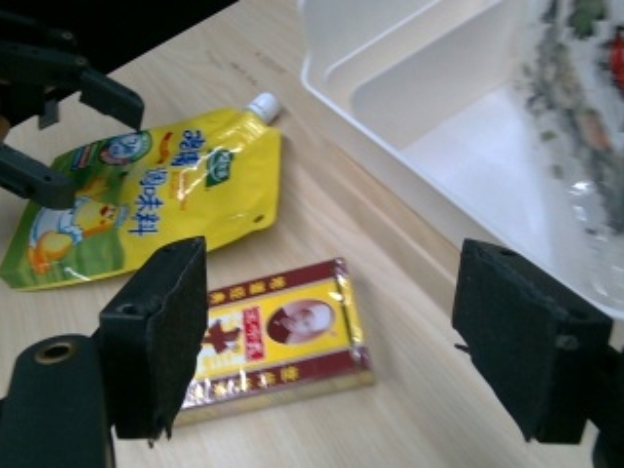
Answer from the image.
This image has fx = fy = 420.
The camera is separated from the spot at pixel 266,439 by 194 mm.
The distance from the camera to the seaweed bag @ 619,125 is 165 mm.
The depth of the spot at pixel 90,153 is 321 mm.
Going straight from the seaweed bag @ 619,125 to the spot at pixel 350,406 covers 158 mm.
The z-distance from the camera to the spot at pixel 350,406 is 195 mm.
